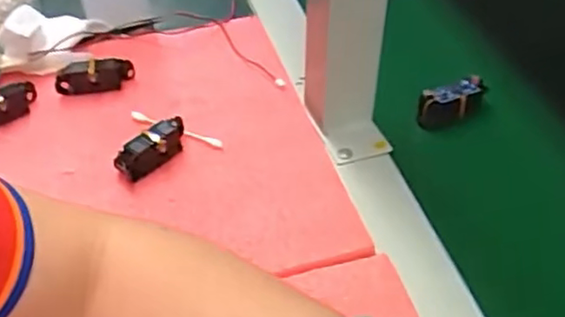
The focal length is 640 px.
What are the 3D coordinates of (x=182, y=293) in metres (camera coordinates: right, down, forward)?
(-0.042, 0.057, 0.268)

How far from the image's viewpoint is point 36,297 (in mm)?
264

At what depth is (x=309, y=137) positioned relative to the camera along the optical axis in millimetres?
434

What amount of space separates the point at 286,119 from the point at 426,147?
11.5cm

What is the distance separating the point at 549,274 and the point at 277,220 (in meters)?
0.285

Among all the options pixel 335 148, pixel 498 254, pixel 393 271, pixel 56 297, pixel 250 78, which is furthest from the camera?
pixel 498 254

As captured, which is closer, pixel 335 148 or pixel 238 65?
pixel 335 148

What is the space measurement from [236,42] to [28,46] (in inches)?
6.24

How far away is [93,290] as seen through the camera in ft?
0.876

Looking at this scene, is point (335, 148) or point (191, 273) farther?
point (335, 148)

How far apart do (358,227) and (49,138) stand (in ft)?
0.743

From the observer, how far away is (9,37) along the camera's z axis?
0.481 m

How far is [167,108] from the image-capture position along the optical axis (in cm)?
46.1

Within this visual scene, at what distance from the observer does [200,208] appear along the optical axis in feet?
1.291

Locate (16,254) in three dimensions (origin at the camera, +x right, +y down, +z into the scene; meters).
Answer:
(-0.103, 0.037, 0.243)

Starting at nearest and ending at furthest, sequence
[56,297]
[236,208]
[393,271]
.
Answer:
[56,297] < [393,271] < [236,208]

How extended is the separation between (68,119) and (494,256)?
1.180ft

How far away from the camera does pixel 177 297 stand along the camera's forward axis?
26.7 cm

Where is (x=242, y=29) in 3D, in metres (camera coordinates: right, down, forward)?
(-0.033, -0.105, 0.528)

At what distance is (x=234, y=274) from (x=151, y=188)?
146 mm

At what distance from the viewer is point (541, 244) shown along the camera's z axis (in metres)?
0.526

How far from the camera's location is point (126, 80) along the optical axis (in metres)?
0.481

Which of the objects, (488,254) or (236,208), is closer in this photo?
(236,208)
